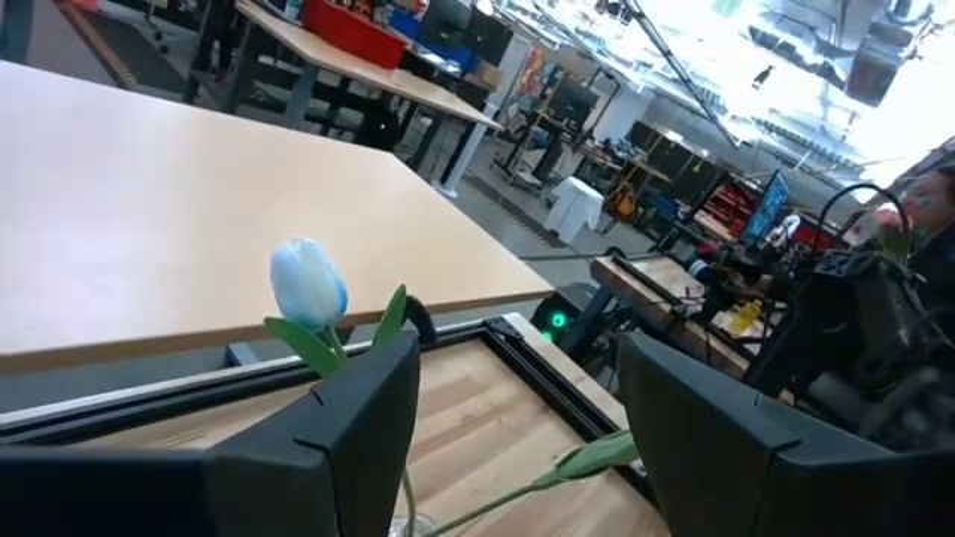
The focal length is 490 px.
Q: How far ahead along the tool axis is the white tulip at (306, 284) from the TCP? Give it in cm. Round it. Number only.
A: 12
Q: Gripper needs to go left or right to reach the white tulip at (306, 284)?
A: left
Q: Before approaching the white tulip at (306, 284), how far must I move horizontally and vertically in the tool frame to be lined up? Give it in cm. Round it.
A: left 9, down 3
